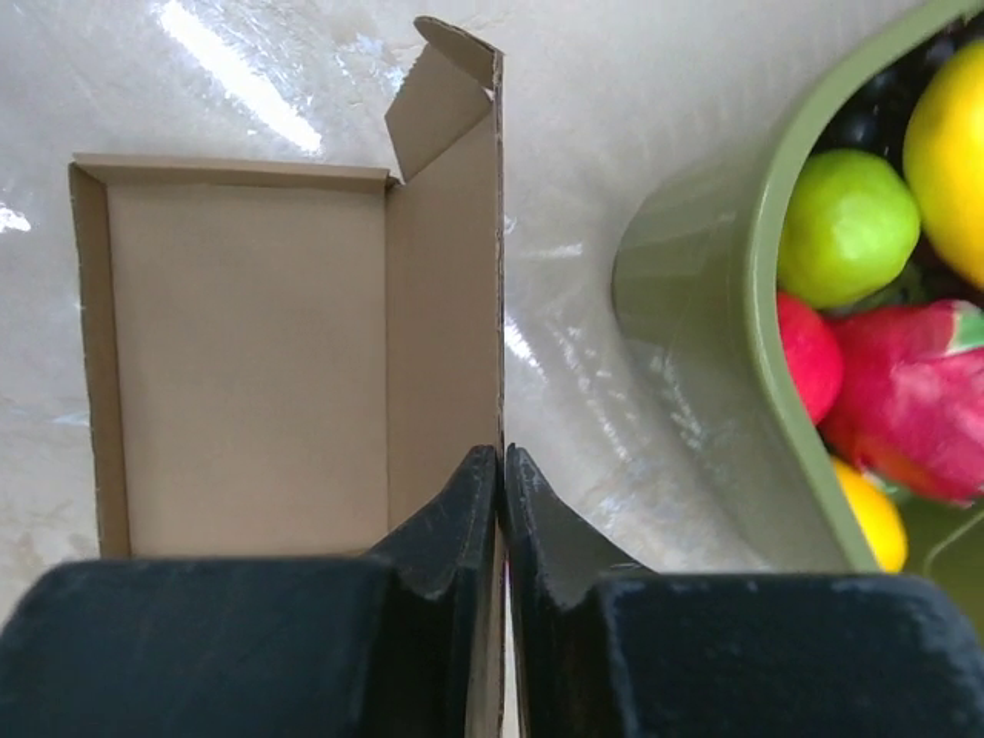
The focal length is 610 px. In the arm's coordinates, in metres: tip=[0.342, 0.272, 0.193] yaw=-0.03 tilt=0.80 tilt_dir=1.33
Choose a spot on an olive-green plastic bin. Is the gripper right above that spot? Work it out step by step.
Olive-green plastic bin: pixel (695, 265)
Where the gripper would land: (430, 378)
Error right in the picture ≈ 0.082 m
Error up in the picture ≈ 0.051 m
Picture right, in the arm's axes = (cos(yaw), sin(yaw)) = (cos(-0.03), sin(-0.03)) = (1.000, -0.030)
Picture up, in the arm's axes = (-sin(yaw), cos(yaw)) = (0.030, 1.000)
Move = error right × picture right + error up × picture up = 0.082 × (1.000, -0.030) + 0.051 × (0.030, 1.000) = (0.084, 0.049) m
Goal = tip + move = (0.342, 0.272) + (0.084, 0.049) = (0.426, 0.321) m
Length of the move = √(0.084² + 0.049²) = 0.097 m
Lined up (within 0.02 m)? 0.097 ≥ 0.02, so no
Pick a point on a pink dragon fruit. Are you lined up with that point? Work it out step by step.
Pink dragon fruit: pixel (903, 418)
Where the gripper would land: (430, 378)
Error right in the picture ≈ 0.201 m
Error up in the picture ≈ -0.013 m
Picture right, in the arm's axes = (cos(yaw), sin(yaw)) = (cos(-0.03), sin(-0.03)) = (1.000, -0.030)
Picture up, in the arm's axes = (-sin(yaw), cos(yaw)) = (0.030, 1.000)
Move = error right × picture right + error up × picture up = 0.201 × (1.000, -0.030) + (-0.013) × (0.030, 1.000) = (0.201, -0.019) m
Goal = tip + move = (0.342, 0.272) + (0.201, -0.019) = (0.543, 0.253) m
Length of the move = √(0.201² + (-0.019)²) = 0.202 m
Lined up (within 0.02 m)? 0.202 ≥ 0.02, so no
